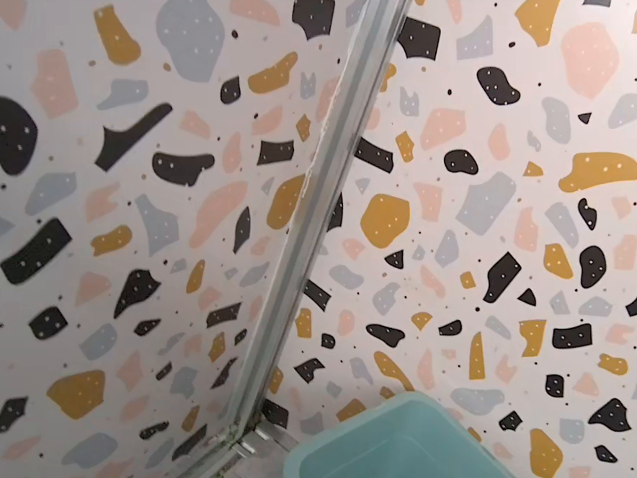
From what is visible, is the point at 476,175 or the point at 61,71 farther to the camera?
the point at 476,175

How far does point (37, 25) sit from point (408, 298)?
39.7 cm

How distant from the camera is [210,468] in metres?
0.612

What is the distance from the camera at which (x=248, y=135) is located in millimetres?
458

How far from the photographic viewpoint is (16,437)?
16.37 inches

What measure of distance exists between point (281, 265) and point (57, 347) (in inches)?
9.83

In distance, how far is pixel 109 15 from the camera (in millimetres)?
321

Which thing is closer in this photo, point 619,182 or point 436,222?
point 619,182

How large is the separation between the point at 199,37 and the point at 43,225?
0.152 meters

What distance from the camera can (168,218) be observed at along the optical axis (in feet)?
1.418

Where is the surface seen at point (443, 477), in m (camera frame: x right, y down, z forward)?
(0.141, 0.252, 0.516)

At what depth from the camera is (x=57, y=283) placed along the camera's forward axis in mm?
380

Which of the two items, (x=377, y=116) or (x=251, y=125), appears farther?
(x=377, y=116)

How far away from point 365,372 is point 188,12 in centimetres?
41.7

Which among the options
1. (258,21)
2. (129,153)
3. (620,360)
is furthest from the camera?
(620,360)

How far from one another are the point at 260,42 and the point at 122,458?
407 mm

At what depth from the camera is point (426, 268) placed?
538 mm

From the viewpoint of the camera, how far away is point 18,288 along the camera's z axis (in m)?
0.357

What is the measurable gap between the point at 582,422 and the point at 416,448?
0.190 metres

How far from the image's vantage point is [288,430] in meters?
0.688

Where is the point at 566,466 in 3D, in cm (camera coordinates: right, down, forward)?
(28.6, 24.8, 50.1)

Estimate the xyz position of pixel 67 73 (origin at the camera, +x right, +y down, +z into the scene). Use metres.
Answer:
(-0.134, -0.086, 0.319)

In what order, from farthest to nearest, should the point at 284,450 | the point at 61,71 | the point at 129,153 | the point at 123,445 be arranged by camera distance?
the point at 284,450
the point at 123,445
the point at 129,153
the point at 61,71
